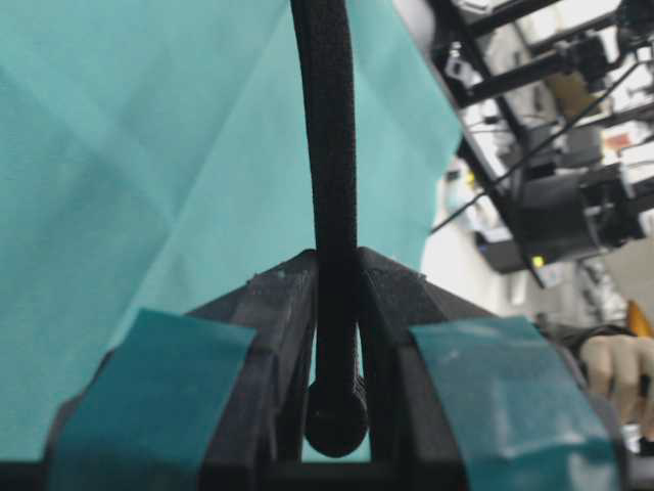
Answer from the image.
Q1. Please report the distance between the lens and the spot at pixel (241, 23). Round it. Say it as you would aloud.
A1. fifty-two centimetres

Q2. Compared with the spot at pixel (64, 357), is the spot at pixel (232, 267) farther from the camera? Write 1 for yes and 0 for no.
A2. 1

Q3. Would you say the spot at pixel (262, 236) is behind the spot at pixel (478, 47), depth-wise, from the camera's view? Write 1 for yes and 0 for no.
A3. 0

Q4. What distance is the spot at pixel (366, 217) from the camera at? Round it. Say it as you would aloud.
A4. fifty-nine centimetres

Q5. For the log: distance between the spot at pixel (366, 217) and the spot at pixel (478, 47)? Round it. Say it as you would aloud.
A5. fifty-seven centimetres

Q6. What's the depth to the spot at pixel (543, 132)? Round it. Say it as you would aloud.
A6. one hundred fifteen centimetres

